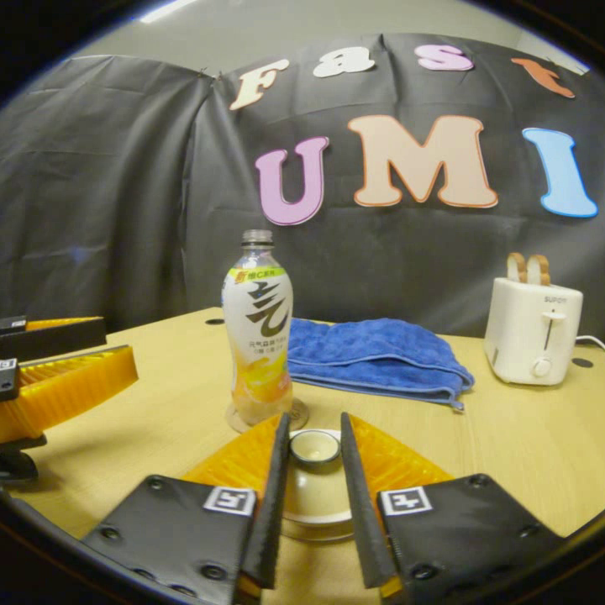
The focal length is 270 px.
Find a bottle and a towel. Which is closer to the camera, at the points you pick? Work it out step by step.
Bottle: at (256, 335), depth ~ 20.7 cm
Towel: at (375, 356), depth ~ 35.9 cm
Comparison: 20.7 < 35.9
Answer: bottle
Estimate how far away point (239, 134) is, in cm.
83.0
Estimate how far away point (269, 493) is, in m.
0.068
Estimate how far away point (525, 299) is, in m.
0.295
